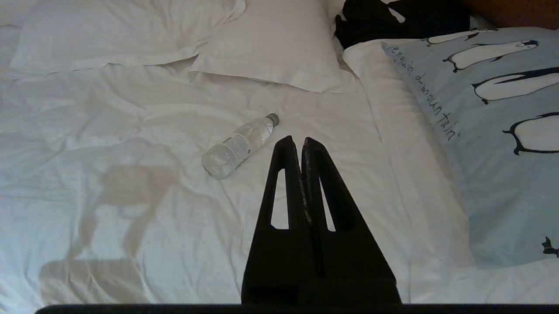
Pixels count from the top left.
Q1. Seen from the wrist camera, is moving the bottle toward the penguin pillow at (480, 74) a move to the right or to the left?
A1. right

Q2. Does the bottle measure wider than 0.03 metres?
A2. yes

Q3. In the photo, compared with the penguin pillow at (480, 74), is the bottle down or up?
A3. down

